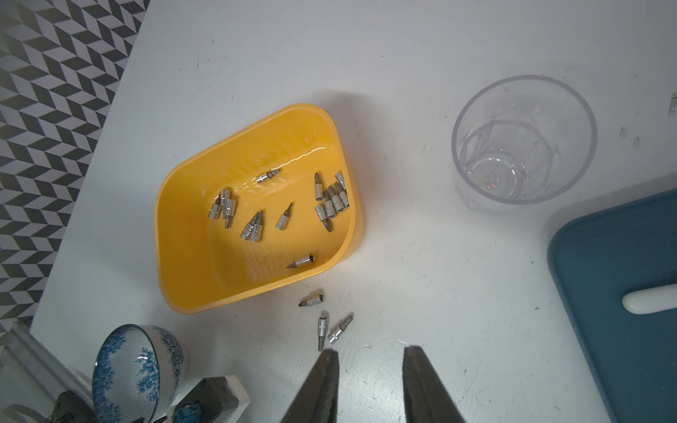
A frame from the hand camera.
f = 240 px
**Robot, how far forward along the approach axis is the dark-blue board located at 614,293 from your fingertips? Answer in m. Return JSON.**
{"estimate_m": 0.091}

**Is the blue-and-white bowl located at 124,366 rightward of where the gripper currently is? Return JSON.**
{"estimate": false}

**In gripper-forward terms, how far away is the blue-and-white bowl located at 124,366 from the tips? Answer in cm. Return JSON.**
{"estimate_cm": 12.7}

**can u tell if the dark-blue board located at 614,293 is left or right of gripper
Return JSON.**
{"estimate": "right"}

